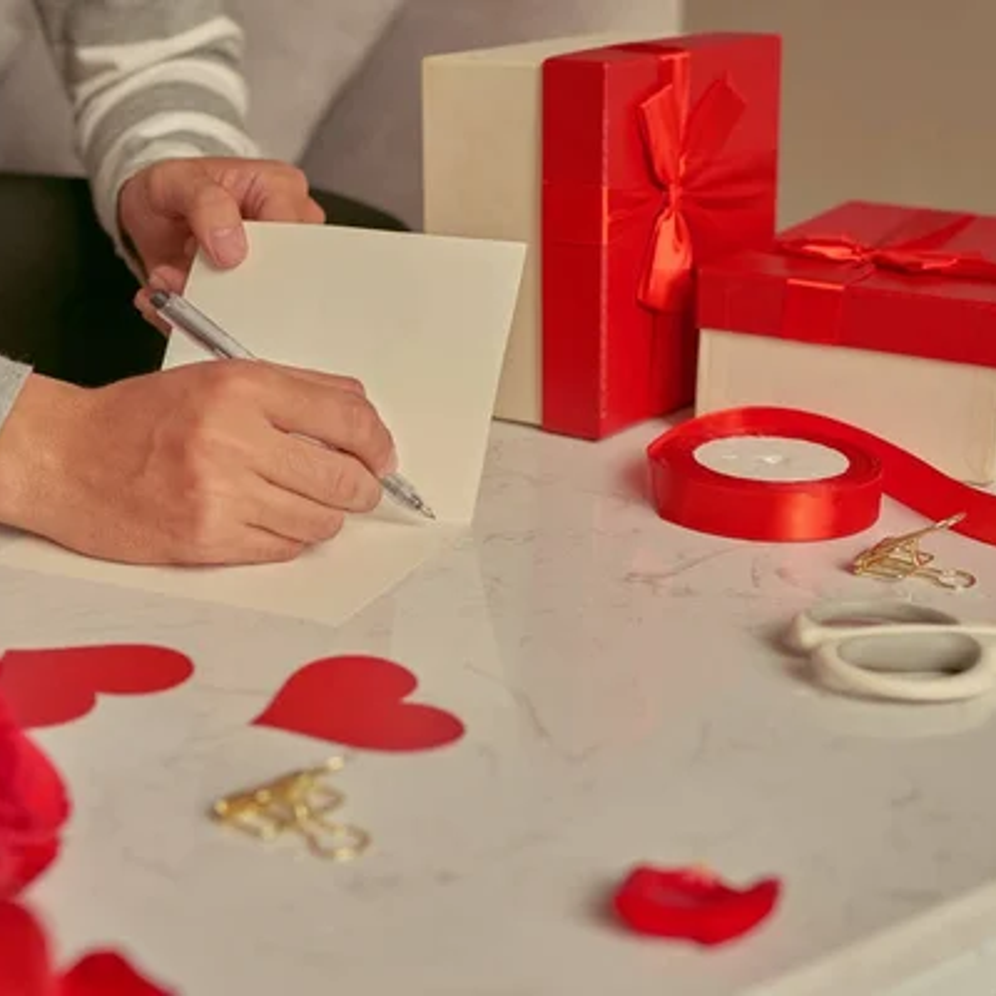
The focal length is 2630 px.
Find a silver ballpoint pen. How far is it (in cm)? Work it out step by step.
Location: (235, 349)
Edge pixels: (150, 292), (434, 516)
Size in the image = sqrt((434 - 150)^2 + (516 - 292)^2) = 362 px
Real size ≈ 14.3 cm
Depth = focal length * real size / size in the image = 2630 * 14.3 / 362 = 103.9 cm
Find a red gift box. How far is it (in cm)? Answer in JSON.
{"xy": [917, 282], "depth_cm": 105.9}
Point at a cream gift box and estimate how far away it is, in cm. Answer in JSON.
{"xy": [917, 327], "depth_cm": 103.8}
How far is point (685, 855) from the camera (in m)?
0.786
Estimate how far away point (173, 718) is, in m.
0.858
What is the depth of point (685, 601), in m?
0.942
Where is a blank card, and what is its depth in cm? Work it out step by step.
Location: (402, 369)
Edge pixels: (217, 598), (456, 240)
Size in the image = sqrt((456 - 217)^2 + (598 - 240)^2) = 430 px
Real size ≈ 17.0 cm
Depth = focal length * real size / size in the image = 2630 * 17.0 / 430 = 104.0 cm
